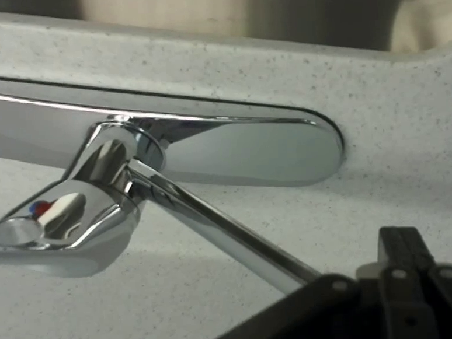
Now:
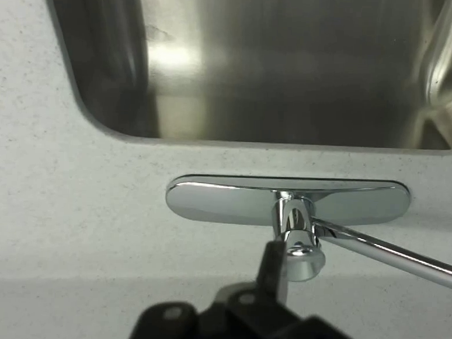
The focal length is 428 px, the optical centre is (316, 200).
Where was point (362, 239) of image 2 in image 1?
[195, 210]
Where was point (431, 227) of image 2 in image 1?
[397, 201]
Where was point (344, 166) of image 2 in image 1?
[205, 72]
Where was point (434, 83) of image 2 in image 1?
out of view
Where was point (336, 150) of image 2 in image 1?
[176, 37]
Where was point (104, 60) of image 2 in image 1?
out of view
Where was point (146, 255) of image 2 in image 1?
out of view
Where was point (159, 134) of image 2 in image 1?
out of view
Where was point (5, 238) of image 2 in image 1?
out of view
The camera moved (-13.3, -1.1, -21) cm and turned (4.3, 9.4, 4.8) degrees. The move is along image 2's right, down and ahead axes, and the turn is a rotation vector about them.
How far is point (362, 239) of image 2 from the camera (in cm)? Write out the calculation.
Match in image 1: (195, 210)
Lens distortion: small
Corrected for the turn = (195, 210) rotated by (-4.3, -9.4, -4.8) degrees = (117, 258)
Shift in x = 117 - 362 = -245 px
Pixels from centre = 117 - 316 = -199 px
Depth = (focal length * move right - pixels from centre * move ahead) / shift = (428 * (-13.3) - (-199) * (-21)) / (-245) = (-5692.4 - 4179) / (-245) = -9871.4 / (-245) = 40.3 cm
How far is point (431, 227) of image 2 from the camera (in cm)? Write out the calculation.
Match in image 1: (397, 201)
Lens distortion: small
Corrected for the turn = (397, 201) rotated by (-4.3, -9.4, -4.8) degrees = (327, 229)
Shift in x = 327 - 431 = -104 px
Pixels from centre = 327 - 316 = 11 px
Depth = (focal length * move right - pixels from centre * move ahead) / shift = (428 * (-13.3) - 11 * (-21)) / (-104) = (-5692.4 - (-231)) / (-104) = -5461.4 / (-104) = 52.5 cm
